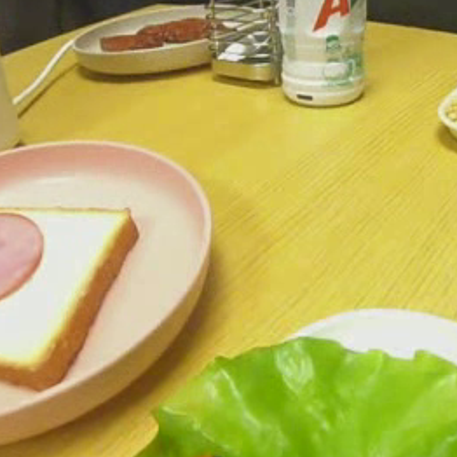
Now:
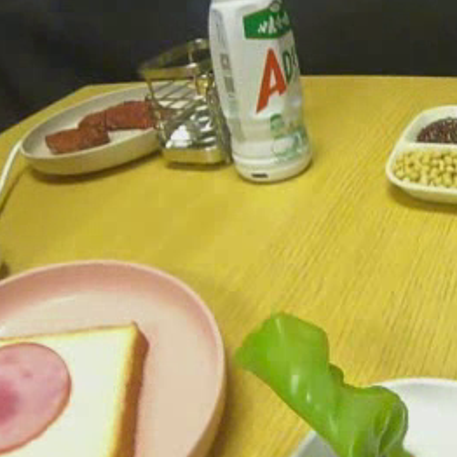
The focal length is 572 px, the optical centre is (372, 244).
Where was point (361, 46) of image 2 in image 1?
[439, 2]
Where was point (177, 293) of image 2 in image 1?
[181, 185]
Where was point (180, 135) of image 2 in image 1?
[234, 49]
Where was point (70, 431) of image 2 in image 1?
[20, 307]
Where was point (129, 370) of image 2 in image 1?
[107, 256]
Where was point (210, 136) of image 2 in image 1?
[262, 52]
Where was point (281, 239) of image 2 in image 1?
[312, 162]
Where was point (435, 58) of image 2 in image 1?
out of view
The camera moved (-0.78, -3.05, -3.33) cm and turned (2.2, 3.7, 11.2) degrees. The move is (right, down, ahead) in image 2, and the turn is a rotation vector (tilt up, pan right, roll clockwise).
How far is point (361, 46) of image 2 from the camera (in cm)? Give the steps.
Match in image 1: (439, 2)
Lens distortion: too large to triangulate
Depth by eye ≈ 71.0 cm
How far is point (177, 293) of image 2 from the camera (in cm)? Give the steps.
Match in image 1: (181, 185)
Lens distortion: too large to triangulate
Depth by eye ≈ 28.1 cm
